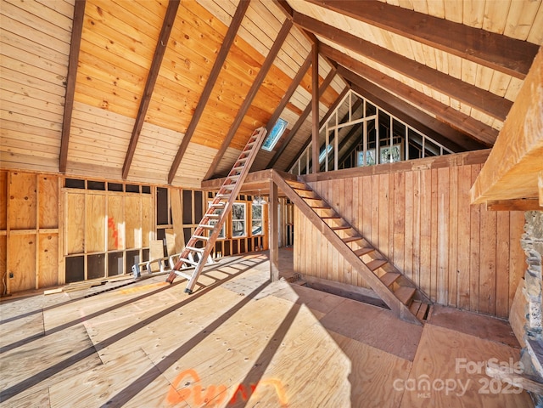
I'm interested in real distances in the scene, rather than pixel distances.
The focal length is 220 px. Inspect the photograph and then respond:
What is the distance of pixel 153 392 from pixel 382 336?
240cm

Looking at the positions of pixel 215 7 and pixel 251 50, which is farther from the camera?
pixel 251 50

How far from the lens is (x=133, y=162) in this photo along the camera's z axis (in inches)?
196

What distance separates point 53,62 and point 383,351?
5.64 metres

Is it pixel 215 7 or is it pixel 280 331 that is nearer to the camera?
pixel 280 331

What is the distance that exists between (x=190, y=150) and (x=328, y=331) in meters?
4.76

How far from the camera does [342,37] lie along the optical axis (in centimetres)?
316

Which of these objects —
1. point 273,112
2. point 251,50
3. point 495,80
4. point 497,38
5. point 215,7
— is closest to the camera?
point 497,38

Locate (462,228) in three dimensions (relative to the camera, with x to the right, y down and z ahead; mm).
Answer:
(2777, 351, 3191)

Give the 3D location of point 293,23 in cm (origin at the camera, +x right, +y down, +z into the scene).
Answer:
(41, -343, 418)

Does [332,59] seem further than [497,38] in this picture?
Yes

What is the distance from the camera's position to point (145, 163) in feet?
16.9

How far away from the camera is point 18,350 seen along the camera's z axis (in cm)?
237

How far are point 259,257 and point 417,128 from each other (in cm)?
548

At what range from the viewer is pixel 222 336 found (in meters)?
2.60

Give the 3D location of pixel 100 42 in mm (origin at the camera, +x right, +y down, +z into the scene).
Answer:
(-2537, -2386, 3264)

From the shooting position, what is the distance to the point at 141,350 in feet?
7.68

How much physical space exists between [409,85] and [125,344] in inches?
196

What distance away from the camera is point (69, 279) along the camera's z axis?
14.7 ft

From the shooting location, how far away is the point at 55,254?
4340 millimetres

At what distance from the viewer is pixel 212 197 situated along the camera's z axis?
723 centimetres

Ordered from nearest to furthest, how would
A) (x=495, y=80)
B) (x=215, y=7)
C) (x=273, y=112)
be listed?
(x=495, y=80)
(x=215, y=7)
(x=273, y=112)

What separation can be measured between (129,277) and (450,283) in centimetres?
618
